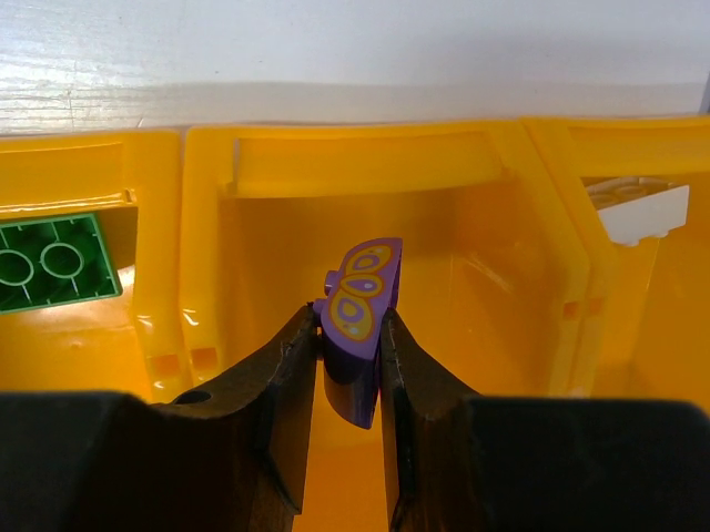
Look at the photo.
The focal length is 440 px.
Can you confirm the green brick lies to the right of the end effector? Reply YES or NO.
NO
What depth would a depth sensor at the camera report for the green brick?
Roughly 14.9 centimetres
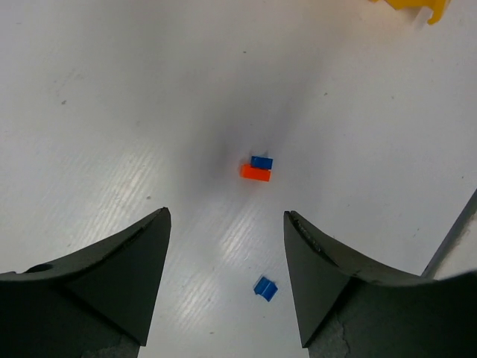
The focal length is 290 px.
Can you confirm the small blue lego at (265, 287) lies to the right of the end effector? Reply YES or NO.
YES
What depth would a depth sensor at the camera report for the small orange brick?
Roughly 25.0 centimetres
